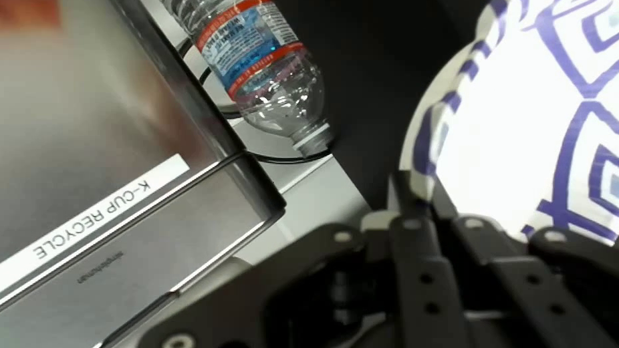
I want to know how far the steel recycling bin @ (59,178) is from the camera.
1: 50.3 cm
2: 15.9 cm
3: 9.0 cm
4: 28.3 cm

4: 28.3 cm

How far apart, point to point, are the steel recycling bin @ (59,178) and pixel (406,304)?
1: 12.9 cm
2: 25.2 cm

2: 25.2 cm

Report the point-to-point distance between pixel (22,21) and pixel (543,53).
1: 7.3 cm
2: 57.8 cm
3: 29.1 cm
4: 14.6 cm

3: 29.1 cm

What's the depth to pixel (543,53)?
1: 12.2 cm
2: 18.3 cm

2: 18.3 cm

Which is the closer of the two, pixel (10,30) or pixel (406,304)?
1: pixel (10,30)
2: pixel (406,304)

2: pixel (406,304)

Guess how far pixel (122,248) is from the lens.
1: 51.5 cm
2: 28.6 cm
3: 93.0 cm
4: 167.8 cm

2: 28.6 cm

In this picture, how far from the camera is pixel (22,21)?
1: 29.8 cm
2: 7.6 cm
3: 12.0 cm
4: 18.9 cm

1: 29.8 cm

